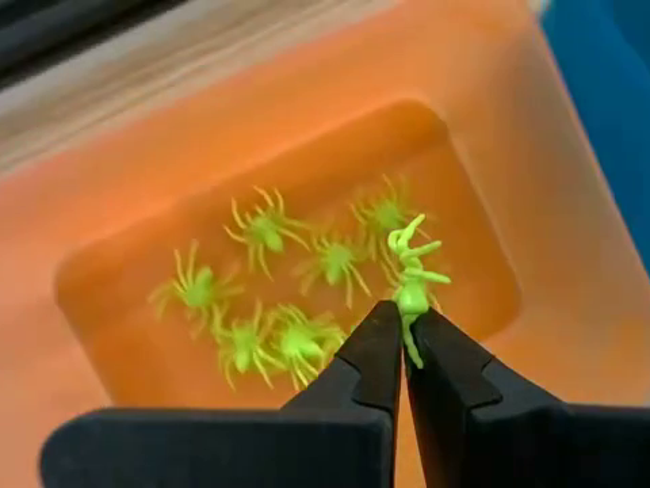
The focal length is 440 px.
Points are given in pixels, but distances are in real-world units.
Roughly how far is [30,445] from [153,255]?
0.084 meters

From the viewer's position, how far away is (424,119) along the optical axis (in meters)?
0.175

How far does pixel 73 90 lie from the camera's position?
16.6 centimetres

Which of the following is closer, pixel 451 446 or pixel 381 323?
pixel 451 446

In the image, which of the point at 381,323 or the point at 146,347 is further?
the point at 146,347

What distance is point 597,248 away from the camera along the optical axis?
181 millimetres

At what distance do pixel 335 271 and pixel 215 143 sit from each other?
0.067 metres

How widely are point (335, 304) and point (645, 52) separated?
0.560 feet

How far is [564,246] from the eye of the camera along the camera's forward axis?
0.180 m

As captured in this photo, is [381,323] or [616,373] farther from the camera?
[616,373]

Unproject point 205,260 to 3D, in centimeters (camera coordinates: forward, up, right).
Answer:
(17.2, -0.7, -4.5)

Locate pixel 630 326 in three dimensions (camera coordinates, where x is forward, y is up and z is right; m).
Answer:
(0.183, -0.037, 0.136)

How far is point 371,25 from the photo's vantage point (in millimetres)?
172

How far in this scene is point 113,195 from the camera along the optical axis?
0.169 m

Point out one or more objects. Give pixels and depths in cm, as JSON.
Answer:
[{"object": "orange bin", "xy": [578, 271], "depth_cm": 18.1}]

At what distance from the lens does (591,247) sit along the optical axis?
18.0 centimetres

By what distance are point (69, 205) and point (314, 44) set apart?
0.109 meters

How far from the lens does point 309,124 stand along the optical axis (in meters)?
0.172
